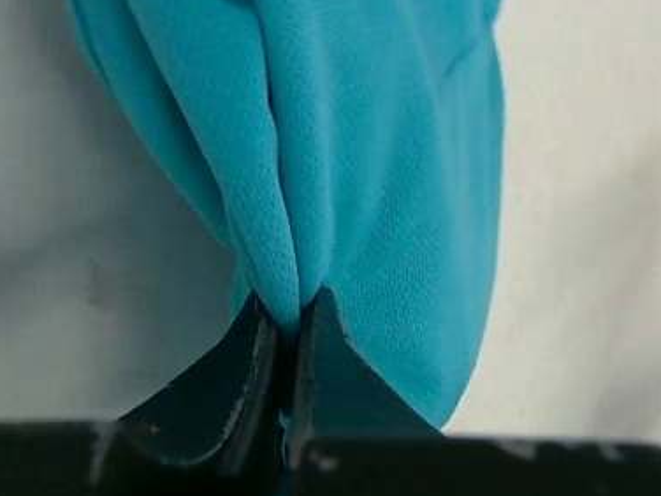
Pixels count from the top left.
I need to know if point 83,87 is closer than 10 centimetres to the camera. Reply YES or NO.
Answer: NO
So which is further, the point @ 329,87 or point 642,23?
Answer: Point 642,23 is more distant.
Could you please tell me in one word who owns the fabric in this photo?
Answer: Unknown
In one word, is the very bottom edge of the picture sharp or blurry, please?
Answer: Blurry
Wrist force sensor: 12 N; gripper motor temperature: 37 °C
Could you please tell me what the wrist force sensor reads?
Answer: The wrist force sensor reads 12 N.
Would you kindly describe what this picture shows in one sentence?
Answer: A dark two-fingered gripper is pinching a piece of teal-blue fabric above a pale, whitish surface.
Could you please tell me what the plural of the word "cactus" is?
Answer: The plural of "cactus" is "cacti", though "cactuses" is also accepted.
